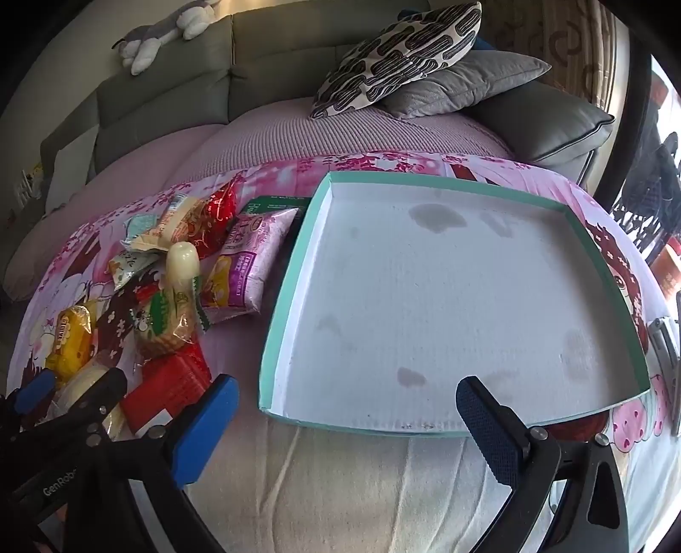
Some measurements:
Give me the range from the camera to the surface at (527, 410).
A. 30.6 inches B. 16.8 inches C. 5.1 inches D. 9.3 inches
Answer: C
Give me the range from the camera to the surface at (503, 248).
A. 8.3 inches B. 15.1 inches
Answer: A
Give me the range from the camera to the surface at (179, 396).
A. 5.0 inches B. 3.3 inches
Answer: A
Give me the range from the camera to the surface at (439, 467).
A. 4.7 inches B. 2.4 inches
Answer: A
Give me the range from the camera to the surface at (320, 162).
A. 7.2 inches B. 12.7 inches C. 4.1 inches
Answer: B
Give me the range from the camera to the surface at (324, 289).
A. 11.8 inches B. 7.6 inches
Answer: B
